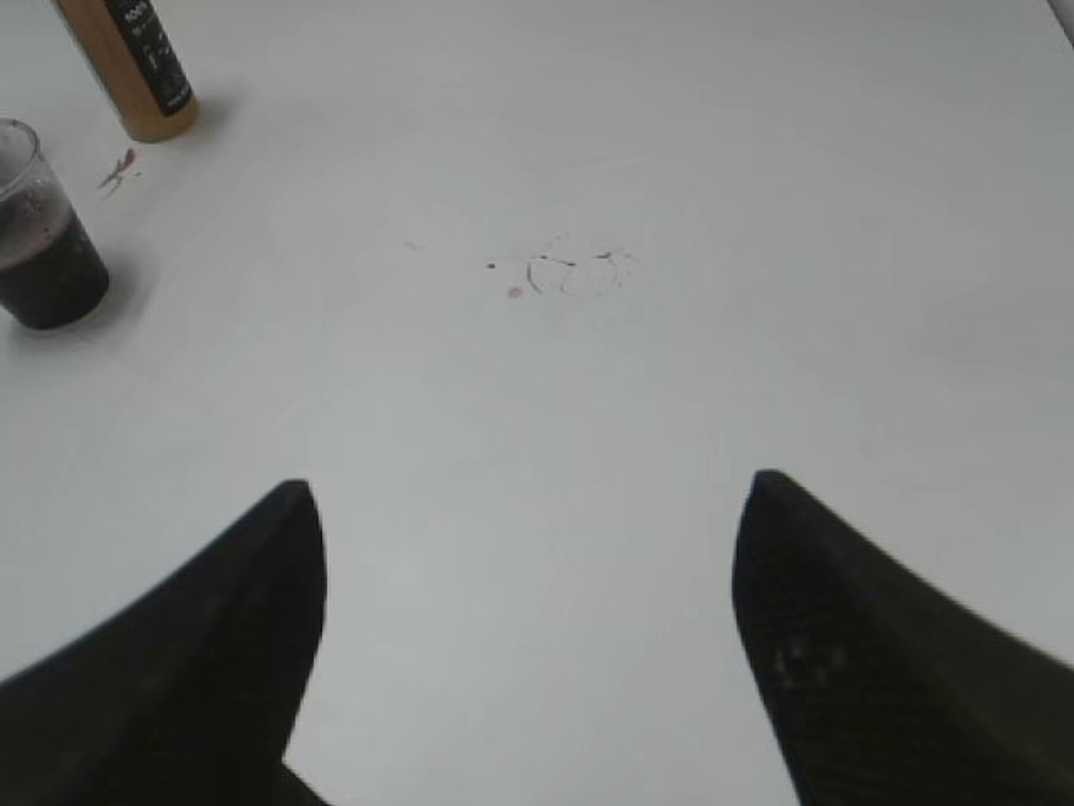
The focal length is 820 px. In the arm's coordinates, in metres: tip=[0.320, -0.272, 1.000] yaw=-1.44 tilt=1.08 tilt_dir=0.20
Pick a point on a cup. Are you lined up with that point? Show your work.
Cup: pixel (42, 227)
Where the gripper would land, going straight down: below the image
Offset right in the image ≈ -0.257 m
Offset up in the image ≈ 0.258 m
Image right, in the arm's axes = (cos(yaw), sin(yaw)) = (cos(-1.44), sin(-1.44)) = (0.130, -0.991)
Image up, in the arm's axes = (-sin(yaw), cos(yaw)) = (0.991, 0.130)
Move = offset right × image right + offset up × image up = -0.257 × (0.130, -0.991) + 0.258 × (0.991, 0.130) = (0.222, 0.288) m
Target = tip + move = (0.320, -0.272) + (0.222, 0.288) = (0.542, 0.016) m
Length of the move = √(0.222² + 0.288²) = 0.364 m
Lined up (within 0.02 m)? 0.364 ≥ 0.02, so no
